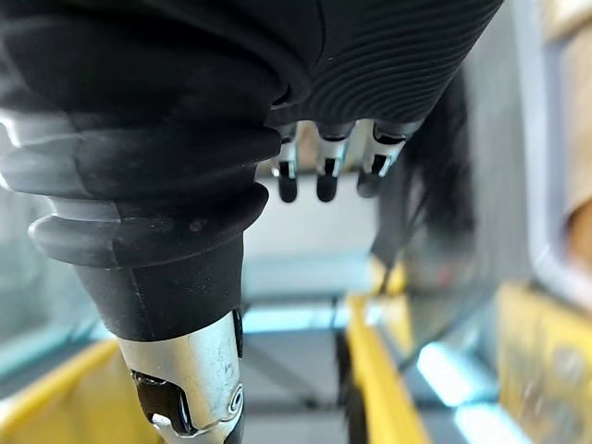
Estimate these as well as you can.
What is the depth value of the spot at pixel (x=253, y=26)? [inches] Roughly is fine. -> Approx. 2 in.
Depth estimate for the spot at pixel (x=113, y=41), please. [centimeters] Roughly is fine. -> Approx. 4 cm.
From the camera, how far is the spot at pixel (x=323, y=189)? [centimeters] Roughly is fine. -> Approx. 20 cm.
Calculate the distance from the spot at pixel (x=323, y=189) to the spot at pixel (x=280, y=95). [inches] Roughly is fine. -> Approx. 5 in.
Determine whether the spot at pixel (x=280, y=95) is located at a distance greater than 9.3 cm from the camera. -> No.
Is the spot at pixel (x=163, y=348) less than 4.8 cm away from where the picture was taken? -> No.
